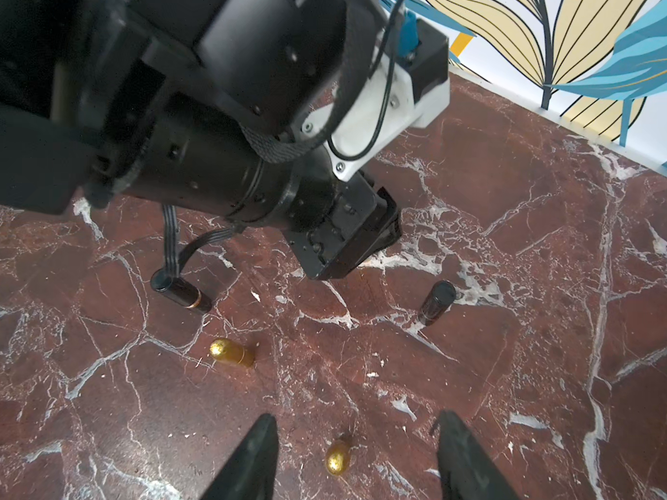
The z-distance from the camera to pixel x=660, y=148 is 0.398 m.
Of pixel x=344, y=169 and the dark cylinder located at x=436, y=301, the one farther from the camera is the dark cylinder located at x=436, y=301.
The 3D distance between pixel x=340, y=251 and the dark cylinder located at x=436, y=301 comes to 0.113 m.
